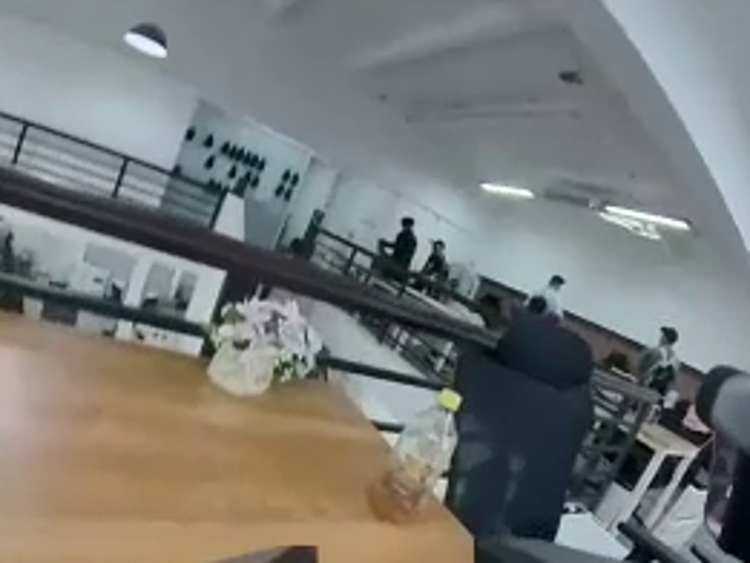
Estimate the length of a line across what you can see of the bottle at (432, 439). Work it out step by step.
Real size ≈ 20.6 cm
Endpoints: (389, 518), (458, 395)
Size in the image = √((458 − 389)² + (518 − 395)²) = 141 px
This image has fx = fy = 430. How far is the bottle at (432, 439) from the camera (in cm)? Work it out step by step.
Distance from the camera = focal length × real size / size in the image = 430 × 20.6 / 141 = 62.8 cm
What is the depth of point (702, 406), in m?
0.140
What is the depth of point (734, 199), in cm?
207.4
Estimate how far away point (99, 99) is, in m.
4.819
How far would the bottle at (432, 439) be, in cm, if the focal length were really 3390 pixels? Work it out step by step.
Distance from the camera = focal length × real size / size in the image = 3390 × 20.6 / 141 = 495.3 cm
